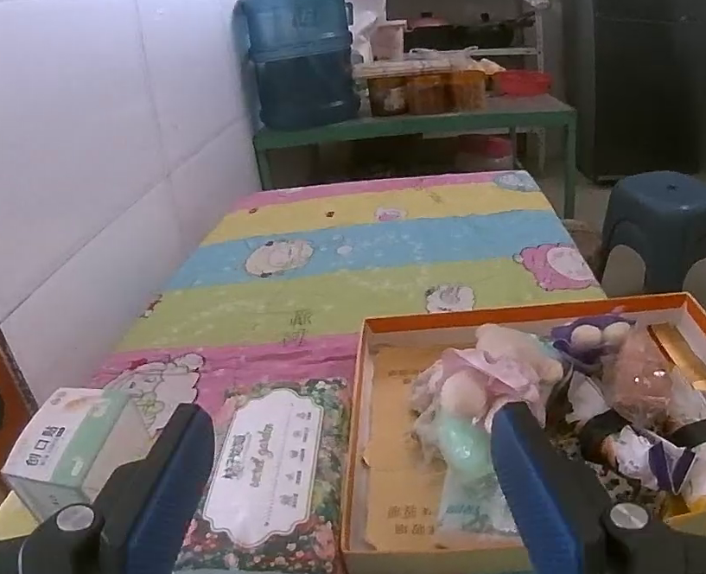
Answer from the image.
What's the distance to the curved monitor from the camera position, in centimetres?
not in frame
From where this photo was taken, how far away is the small carton, in centimetres?
29.6
